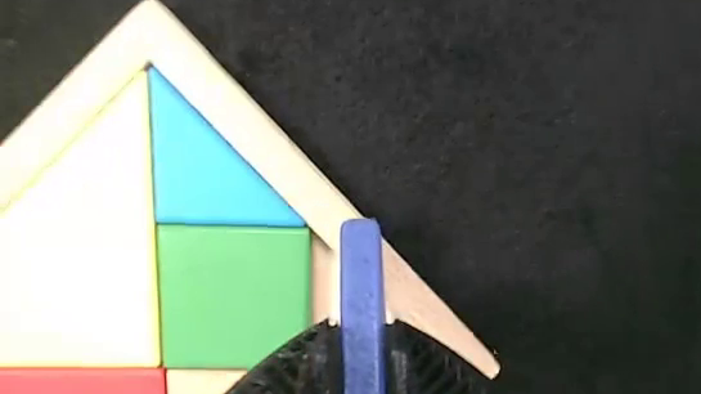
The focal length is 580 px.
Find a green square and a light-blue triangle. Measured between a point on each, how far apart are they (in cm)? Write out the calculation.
Green square: pixel (236, 283), depth ≈ 14.4 cm
Light-blue triangle: pixel (207, 186), depth ≈ 14.1 cm
Difference in the image plane ≈ 2.4 cm
Depth difference = 14.4 - 14.1 = 0.3 cm
Straight-line distance = sqrt(difference in the image plane^2 + depth difference^2) = sqrt(2.4^2 + 0.3^2) = 2.4 cm
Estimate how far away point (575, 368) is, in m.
0.162
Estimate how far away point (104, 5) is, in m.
0.132
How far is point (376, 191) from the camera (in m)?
0.147
